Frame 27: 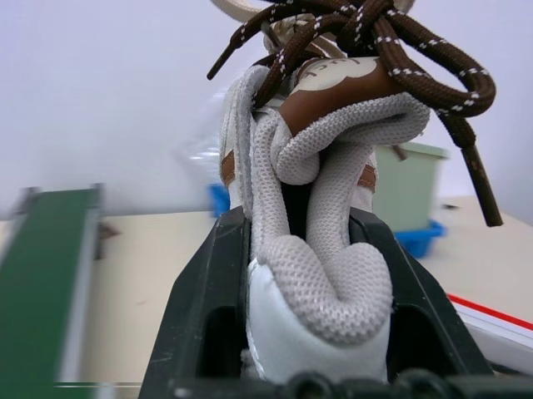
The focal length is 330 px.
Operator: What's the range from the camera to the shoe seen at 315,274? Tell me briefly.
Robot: The shoe seen at 315,274 sits 59 mm from the camera.
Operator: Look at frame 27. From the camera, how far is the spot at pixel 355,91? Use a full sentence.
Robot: The distance from the camera to the spot at pixel 355,91 is 63 mm.
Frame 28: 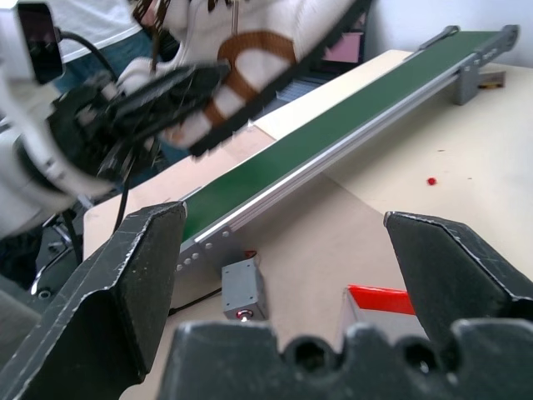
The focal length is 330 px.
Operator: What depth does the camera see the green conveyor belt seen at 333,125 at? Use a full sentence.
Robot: Looking through the camera, the green conveyor belt seen at 333,125 is about 453 mm away.
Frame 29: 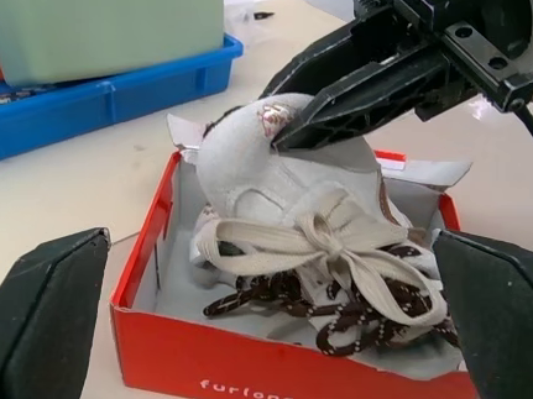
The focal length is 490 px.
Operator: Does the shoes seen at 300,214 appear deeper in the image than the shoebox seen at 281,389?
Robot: no
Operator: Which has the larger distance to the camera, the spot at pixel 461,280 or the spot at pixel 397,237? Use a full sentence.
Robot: Between the spot at pixel 461,280 and the spot at pixel 397,237, the greater distance from the camera belongs to the spot at pixel 397,237.
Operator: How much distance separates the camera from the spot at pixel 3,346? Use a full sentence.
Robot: From where the picture was taken, the spot at pixel 3,346 is about 59 mm away.
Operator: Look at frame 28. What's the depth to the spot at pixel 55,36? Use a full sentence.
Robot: The range from the camera to the spot at pixel 55,36 is 193 mm.
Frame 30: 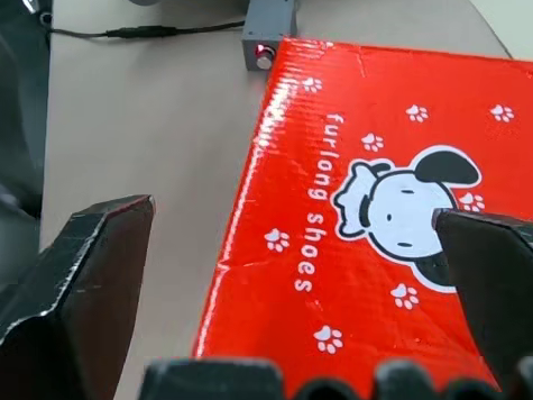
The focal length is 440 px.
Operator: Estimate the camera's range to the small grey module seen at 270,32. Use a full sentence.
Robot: The distance between the lens and the small grey module seen at 270,32 is 346 mm.
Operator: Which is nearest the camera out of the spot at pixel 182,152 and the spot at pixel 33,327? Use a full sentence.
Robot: Between the spot at pixel 182,152 and the spot at pixel 33,327, the one more in the foreground is the spot at pixel 33,327.
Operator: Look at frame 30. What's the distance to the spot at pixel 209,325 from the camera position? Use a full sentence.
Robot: Seen from the camera, the spot at pixel 209,325 lies at a depth of 180 mm.
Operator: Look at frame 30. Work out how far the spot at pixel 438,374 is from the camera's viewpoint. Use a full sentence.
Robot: The distance from the camera to the spot at pixel 438,374 is 166 mm.
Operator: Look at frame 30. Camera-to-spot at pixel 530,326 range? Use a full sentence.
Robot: The image puts the spot at pixel 530,326 at a depth of 71 mm.
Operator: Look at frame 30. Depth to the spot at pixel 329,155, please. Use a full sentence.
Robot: The spot at pixel 329,155 has a depth from the camera of 218 mm.
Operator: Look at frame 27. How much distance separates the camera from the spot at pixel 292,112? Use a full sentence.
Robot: The camera is separated from the spot at pixel 292,112 by 66 mm.
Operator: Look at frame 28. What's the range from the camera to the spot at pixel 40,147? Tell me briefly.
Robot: The spot at pixel 40,147 sits 195 mm from the camera.
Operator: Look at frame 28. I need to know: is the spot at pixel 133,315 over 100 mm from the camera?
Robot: no
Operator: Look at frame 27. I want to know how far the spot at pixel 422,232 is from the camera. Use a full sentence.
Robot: The camera is separated from the spot at pixel 422,232 by 479 mm.
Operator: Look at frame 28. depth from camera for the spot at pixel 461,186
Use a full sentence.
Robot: Seen from the camera, the spot at pixel 461,186 lies at a depth of 382 mm.
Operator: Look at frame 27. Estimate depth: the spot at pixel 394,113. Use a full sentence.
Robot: The spot at pixel 394,113 has a depth from the camera of 65 mm.
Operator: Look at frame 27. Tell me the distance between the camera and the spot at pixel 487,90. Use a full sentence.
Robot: The estimated depth of the spot at pixel 487,90 from the camera is 60 mm.
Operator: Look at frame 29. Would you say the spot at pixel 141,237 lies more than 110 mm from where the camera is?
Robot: yes
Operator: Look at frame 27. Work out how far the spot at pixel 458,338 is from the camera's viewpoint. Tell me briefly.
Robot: The spot at pixel 458,338 sits 58 mm from the camera.
